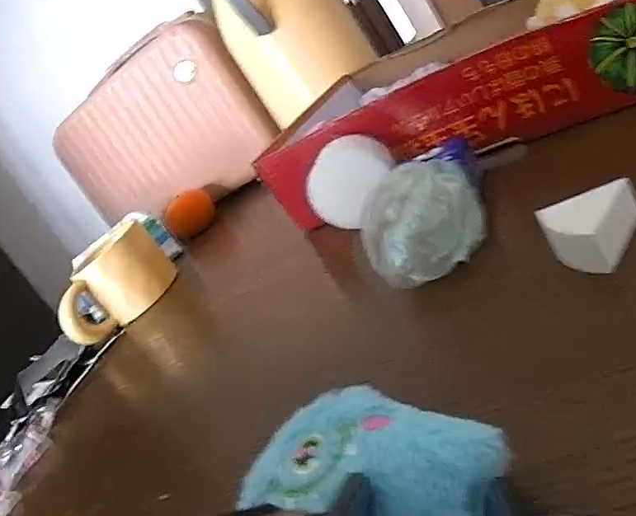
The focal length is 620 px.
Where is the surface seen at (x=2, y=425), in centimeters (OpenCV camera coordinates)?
(-36.1, 17.0, 60.3)

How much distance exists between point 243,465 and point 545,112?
28.2cm

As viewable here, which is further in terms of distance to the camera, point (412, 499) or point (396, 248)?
point (396, 248)

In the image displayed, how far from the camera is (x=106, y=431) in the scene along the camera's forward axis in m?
0.425

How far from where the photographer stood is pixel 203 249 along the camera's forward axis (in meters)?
0.684

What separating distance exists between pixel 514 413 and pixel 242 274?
0.346 meters

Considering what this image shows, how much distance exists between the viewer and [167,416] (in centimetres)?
37.6

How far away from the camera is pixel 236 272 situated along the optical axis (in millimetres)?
530

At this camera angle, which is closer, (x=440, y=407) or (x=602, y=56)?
(x=440, y=407)

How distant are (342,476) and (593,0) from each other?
46.0cm

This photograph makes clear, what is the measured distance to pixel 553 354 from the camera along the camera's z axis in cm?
21.0

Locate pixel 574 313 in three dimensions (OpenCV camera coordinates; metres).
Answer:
(0.099, 0.020, 0.221)

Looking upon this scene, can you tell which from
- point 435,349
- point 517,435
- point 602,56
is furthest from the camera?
point 602,56

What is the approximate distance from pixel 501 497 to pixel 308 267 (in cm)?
32.2

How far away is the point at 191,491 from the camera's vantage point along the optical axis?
0.284 metres

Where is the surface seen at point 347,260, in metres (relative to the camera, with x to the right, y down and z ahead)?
(0.019, 0.002, 0.401)

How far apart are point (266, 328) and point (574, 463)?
0.252m

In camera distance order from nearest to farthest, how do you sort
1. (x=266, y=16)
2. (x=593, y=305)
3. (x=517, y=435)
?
(x=517, y=435) < (x=593, y=305) < (x=266, y=16)

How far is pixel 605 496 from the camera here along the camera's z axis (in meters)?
0.148

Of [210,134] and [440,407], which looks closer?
[440,407]

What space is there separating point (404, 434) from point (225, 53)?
663mm

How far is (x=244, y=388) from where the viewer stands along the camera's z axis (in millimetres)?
340

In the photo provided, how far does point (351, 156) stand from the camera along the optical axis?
0.406 meters
